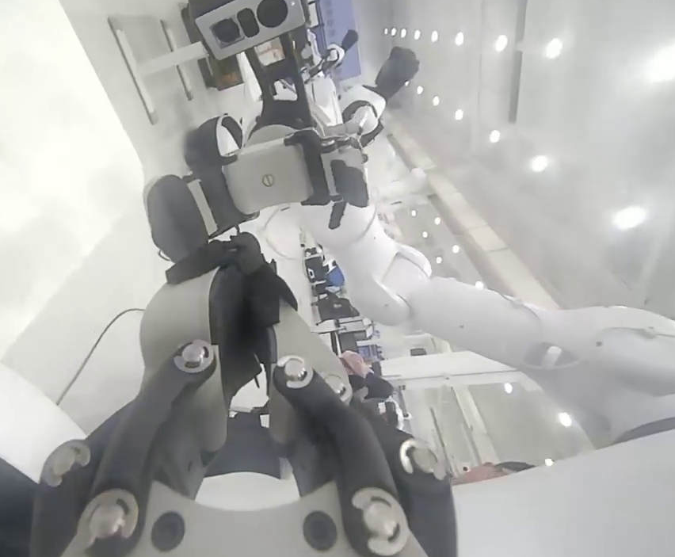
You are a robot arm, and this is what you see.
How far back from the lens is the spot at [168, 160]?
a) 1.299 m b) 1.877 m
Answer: b
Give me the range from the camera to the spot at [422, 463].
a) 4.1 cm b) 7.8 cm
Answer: b
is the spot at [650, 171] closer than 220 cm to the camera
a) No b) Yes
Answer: a
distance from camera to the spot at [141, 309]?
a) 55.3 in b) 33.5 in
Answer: a
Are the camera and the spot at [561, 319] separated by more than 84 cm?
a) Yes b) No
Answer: b
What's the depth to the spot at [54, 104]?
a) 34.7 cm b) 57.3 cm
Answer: a
